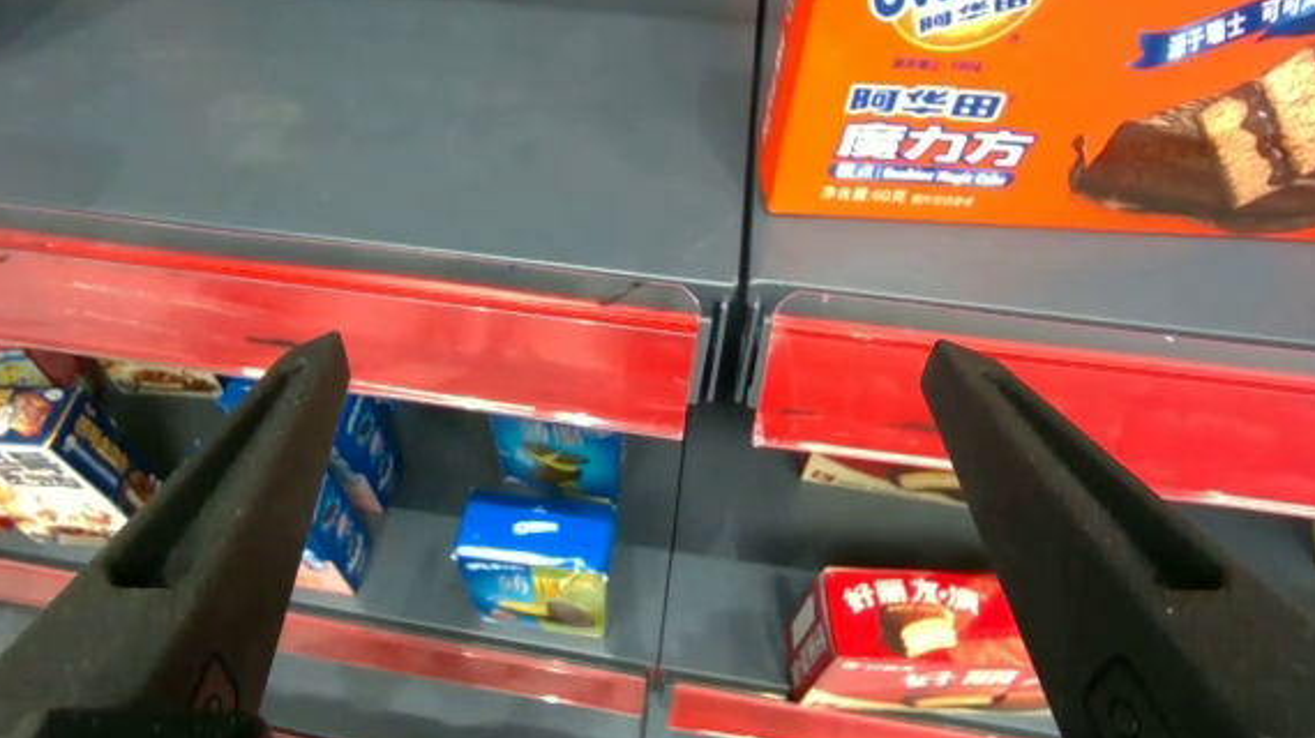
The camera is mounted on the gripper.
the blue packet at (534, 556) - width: 98 millimeters.
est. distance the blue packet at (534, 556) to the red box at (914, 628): 248 millimeters.
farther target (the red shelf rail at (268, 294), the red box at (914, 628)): The red box.
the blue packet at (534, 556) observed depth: 488 millimeters.
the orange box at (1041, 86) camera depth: 191 millimeters.
